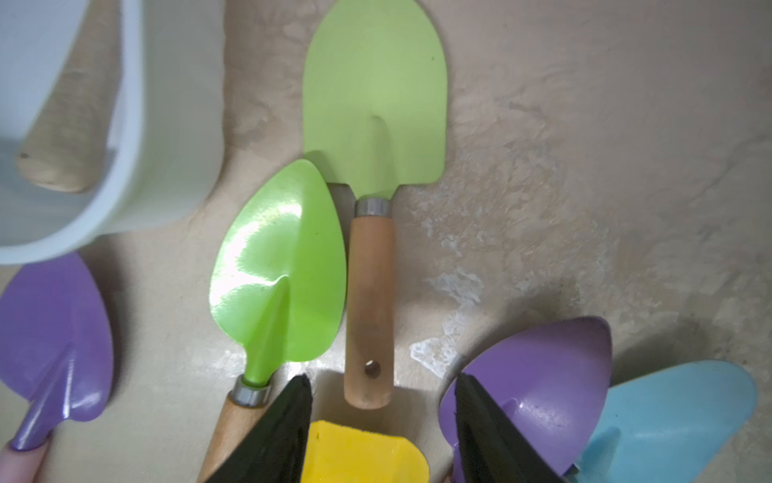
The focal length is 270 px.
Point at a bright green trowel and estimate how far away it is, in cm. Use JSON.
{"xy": [280, 272], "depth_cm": 15.3}
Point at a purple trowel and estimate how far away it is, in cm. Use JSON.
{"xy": [539, 376], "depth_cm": 14.3}
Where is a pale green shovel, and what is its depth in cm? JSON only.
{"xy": [374, 105], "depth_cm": 14.6}
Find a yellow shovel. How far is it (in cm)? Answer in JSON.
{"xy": [359, 456], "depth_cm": 14.4}
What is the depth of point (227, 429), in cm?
13.8
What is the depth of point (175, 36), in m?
0.10
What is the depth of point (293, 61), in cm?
14.7
